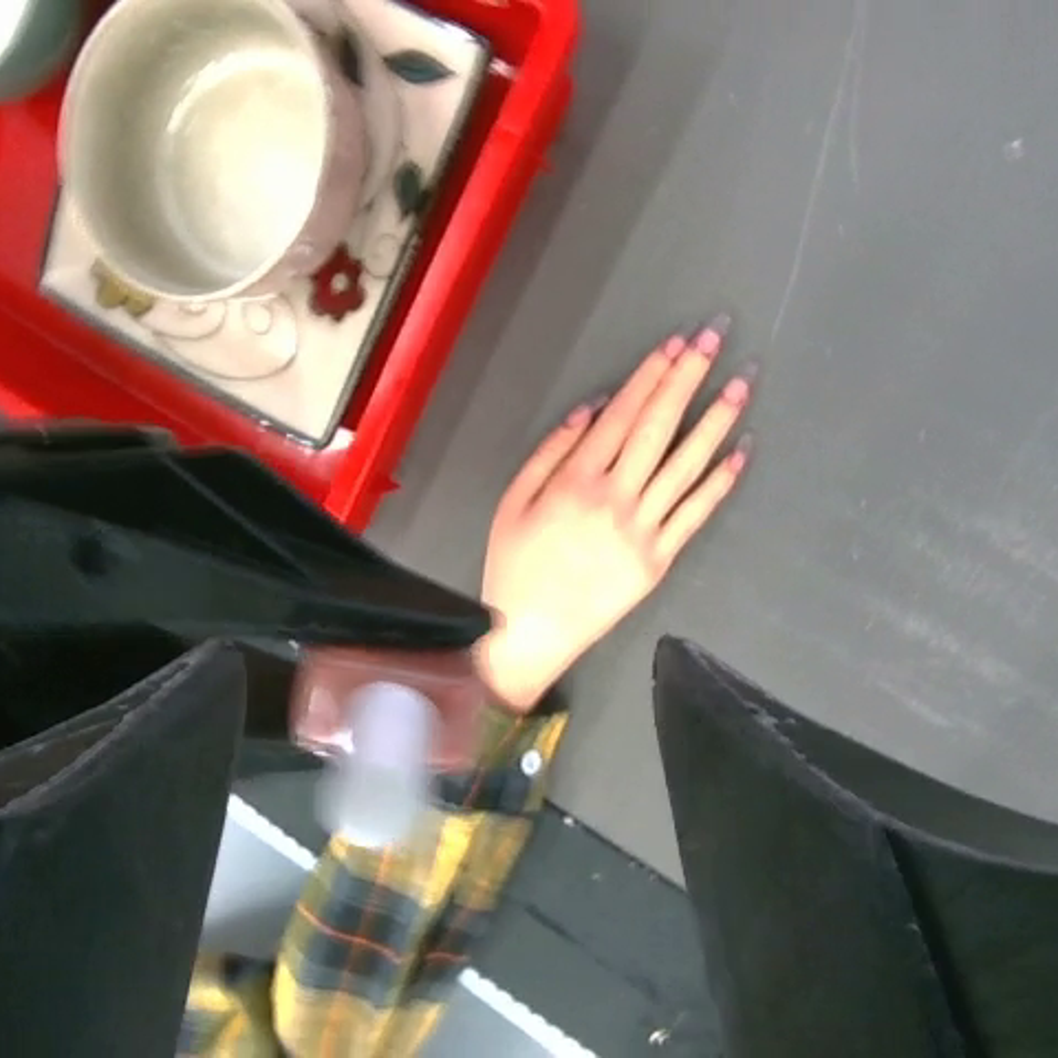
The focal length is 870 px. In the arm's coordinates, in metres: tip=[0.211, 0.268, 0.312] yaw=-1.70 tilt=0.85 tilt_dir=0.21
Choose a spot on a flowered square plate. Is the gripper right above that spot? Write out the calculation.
Flowered square plate: at (283, 353)
Where the gripper would land: (659, 533)
Gap right in the picture: about -0.194 m
Gap up in the picture: about 0.088 m
Picture right, in the arm's axes = (cos(yaw), sin(yaw)) = (cos(-1.70), sin(-1.70)) = (-0.129, -0.992)
Picture up, in the arm's axes = (-sin(yaw), cos(yaw)) = (0.992, -0.129)
Move = gap right * picture right + gap up * picture up = -0.194 * (-0.129, -0.992) + 0.088 * (0.992, -0.129) = (0.112, 0.181) m
Target = tip + move = (0.211, 0.268) + (0.112, 0.181) = (0.323, 0.449) m
Distance to move = sqrt(0.112^2 + 0.181^2) = 0.213 m
Lined up (within 0.02 m)? 0.213 >= 0.02, so no
